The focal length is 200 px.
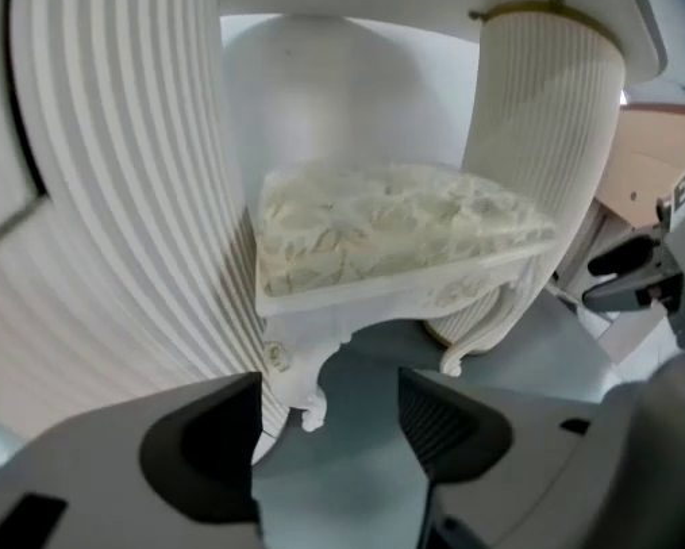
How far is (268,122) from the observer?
0.358 meters

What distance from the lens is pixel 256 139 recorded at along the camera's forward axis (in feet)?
1.198

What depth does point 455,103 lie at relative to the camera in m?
0.416

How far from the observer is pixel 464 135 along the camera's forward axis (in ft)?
1.467

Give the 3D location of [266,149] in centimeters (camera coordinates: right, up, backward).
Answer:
(-16.4, 27.8, -39.1)

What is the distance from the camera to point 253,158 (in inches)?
15.22

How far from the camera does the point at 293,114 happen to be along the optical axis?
1.300 ft

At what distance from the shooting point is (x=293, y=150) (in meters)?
0.454

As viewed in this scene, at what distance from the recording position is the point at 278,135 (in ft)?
1.291

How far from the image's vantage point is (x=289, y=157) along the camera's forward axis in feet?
1.479
